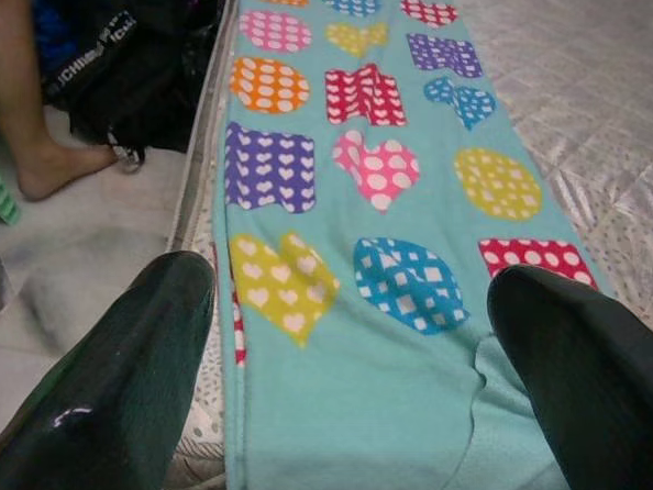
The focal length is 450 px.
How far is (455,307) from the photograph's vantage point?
17.35 inches

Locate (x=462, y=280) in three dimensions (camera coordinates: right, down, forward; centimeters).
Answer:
(15.0, 4.0, 49.3)

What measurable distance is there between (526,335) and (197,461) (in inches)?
13.04

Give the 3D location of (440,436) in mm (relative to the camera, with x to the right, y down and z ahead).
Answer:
(96, 163, 375)

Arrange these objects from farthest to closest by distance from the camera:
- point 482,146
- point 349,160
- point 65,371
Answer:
point 482,146, point 349,160, point 65,371

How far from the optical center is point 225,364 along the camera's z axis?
382 millimetres

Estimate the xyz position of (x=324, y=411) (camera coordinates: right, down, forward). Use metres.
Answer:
(-0.001, 0.140, 0.374)

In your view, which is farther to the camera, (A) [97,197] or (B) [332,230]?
(A) [97,197]

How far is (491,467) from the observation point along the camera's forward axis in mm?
371

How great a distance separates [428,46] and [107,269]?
0.771 meters

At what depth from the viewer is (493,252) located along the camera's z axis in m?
0.531

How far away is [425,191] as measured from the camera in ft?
1.895

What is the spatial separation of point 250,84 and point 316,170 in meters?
0.198

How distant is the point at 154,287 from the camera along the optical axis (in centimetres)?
7.9

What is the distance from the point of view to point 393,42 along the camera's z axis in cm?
83.3

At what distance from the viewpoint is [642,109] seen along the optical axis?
2.811 ft

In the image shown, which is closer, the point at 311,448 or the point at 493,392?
the point at 311,448

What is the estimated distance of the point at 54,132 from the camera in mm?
1099

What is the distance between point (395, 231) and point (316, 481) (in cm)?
28.1

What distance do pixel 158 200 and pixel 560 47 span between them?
957 millimetres

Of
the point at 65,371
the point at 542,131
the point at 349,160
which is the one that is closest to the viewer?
the point at 65,371

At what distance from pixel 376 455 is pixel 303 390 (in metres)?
0.079

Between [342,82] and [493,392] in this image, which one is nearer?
[493,392]
